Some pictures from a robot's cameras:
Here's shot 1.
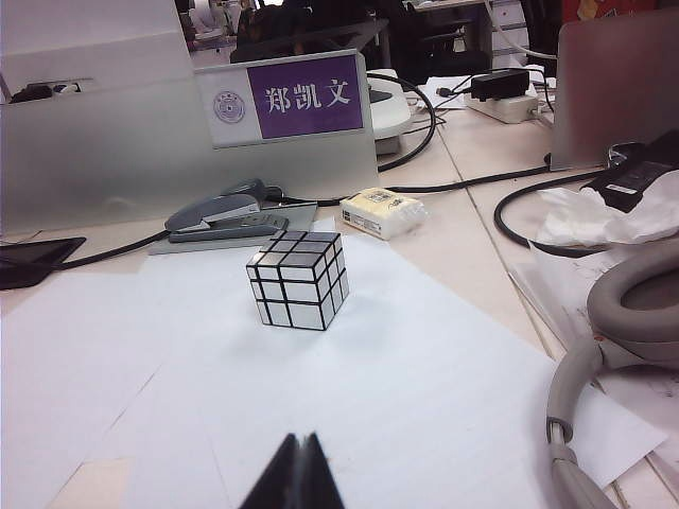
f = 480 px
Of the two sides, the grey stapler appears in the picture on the left.
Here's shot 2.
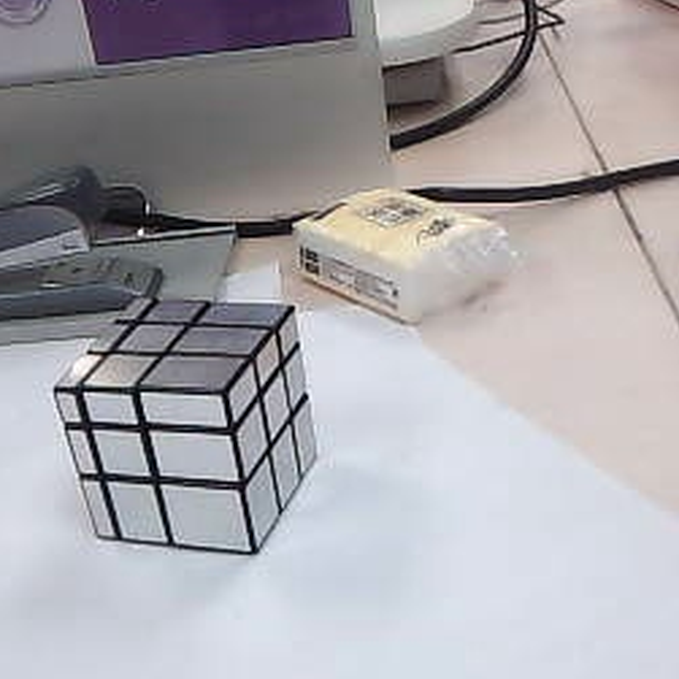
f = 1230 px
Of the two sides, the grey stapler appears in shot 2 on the left.
